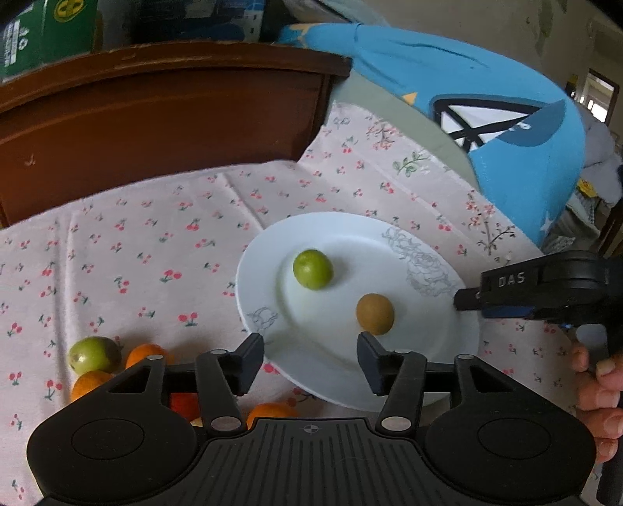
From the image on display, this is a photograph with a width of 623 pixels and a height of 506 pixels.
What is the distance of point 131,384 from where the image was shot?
0.074 meters

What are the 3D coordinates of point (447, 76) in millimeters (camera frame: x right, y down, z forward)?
(134, -191, 218)

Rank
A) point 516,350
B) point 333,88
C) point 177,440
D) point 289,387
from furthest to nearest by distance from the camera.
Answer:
point 333,88 > point 516,350 > point 289,387 > point 177,440

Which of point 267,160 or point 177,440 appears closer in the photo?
point 177,440

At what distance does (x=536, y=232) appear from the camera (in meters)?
0.203

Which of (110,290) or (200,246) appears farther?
(200,246)

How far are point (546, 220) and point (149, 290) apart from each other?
343mm

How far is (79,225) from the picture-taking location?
22.3 cm

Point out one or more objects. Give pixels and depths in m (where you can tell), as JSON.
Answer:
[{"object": "green fruit", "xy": [313, 269], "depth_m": 0.215}, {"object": "blue cushion", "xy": [506, 155], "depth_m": 0.199}, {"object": "white plate", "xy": [424, 346]}, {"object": "brown wooden board", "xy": [155, 116], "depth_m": 0.248}, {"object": "brown fruit", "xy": [374, 313], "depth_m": 0.198}, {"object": "green apple", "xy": [94, 354], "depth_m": 0.129}]

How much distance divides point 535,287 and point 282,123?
0.342 m

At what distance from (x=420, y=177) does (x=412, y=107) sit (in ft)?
0.261

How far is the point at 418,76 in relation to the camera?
9.64 inches

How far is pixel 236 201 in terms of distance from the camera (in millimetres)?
300

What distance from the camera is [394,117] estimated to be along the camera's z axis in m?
0.288

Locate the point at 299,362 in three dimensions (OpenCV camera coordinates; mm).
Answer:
(-8, 57, 170)

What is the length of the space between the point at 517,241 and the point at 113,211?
1.299 ft

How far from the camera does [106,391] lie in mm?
63

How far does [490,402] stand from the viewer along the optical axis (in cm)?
6.2
